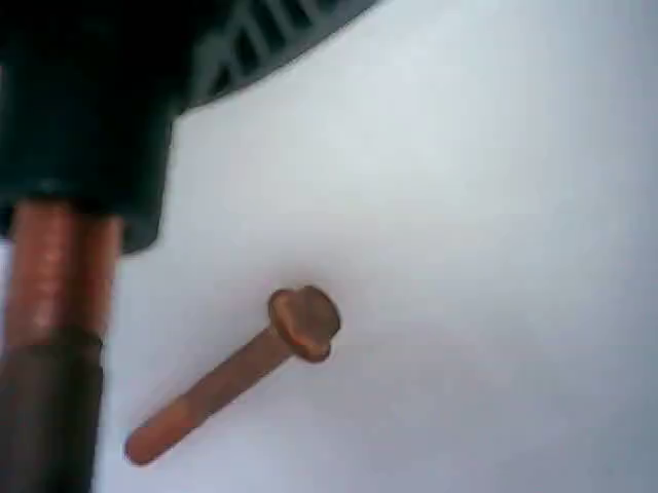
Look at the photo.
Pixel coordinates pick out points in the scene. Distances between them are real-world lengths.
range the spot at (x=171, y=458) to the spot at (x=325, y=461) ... 6.7cm
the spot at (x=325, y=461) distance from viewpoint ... 20.5cm
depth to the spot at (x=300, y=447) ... 20.7cm
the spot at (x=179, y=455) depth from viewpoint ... 20.4cm
